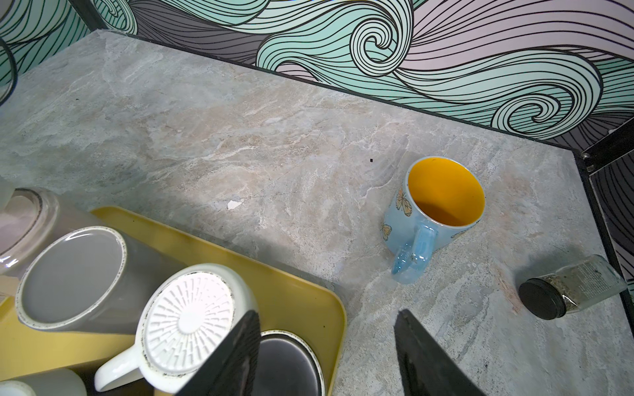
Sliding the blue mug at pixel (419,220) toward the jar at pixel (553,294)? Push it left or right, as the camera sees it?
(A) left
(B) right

B

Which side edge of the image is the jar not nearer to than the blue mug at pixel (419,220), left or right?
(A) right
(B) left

B

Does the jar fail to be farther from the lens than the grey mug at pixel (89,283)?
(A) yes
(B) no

B

